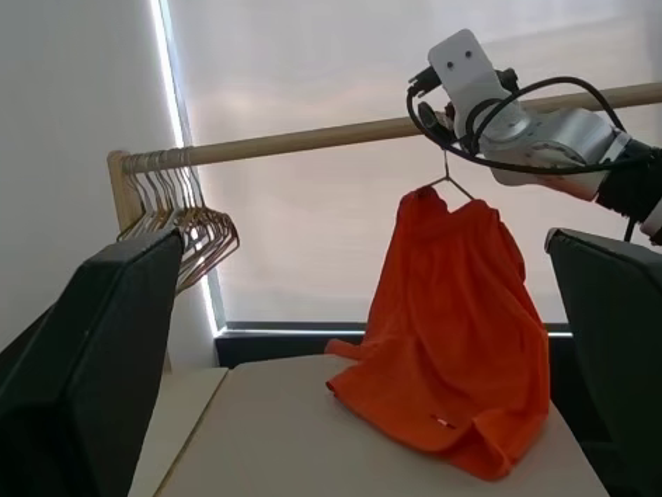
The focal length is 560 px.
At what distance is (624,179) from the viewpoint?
432 millimetres

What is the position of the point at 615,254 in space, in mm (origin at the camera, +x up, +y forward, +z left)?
(-1, 87, -44)

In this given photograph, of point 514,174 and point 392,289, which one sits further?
point 392,289

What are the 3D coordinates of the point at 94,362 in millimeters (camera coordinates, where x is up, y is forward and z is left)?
(-14, 67, 29)

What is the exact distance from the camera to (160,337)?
0.304 ft

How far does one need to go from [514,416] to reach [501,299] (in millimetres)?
132

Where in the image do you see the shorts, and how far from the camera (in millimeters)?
[450, 317], 667 millimeters

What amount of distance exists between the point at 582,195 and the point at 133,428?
45.4cm

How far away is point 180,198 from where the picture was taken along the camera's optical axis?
2.694 feet

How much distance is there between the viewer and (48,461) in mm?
65

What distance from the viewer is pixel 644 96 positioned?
632 millimetres

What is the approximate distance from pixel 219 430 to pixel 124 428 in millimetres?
602

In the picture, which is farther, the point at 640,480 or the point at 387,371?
the point at 387,371

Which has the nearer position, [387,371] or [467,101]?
[467,101]

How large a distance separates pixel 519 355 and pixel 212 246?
475mm

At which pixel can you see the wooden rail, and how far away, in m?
[327,136], 0.744 m

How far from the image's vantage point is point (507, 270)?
2.044 ft

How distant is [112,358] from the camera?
0.07 m

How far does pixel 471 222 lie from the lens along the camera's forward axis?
63.6 cm
